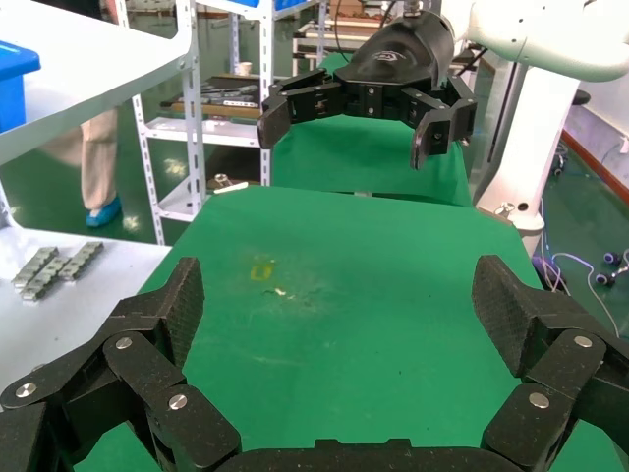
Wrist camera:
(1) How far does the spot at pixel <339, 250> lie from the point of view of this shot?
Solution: 70.3 centimetres.
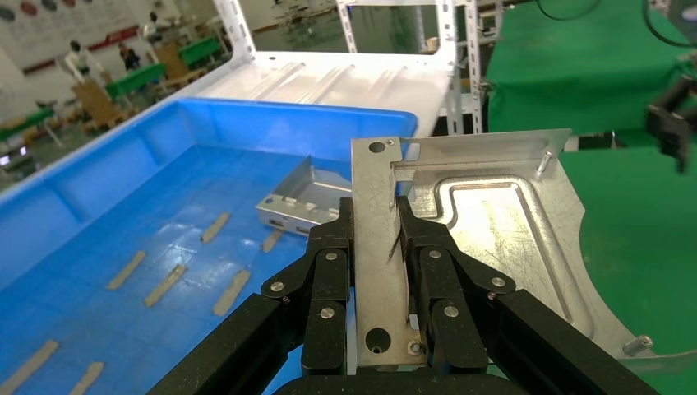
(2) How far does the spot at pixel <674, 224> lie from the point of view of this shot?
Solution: 55.2 centimetres.
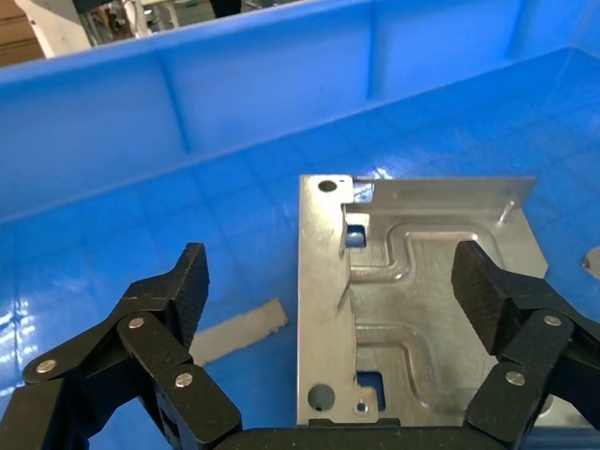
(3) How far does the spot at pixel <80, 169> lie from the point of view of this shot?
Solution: 27.8 centimetres.
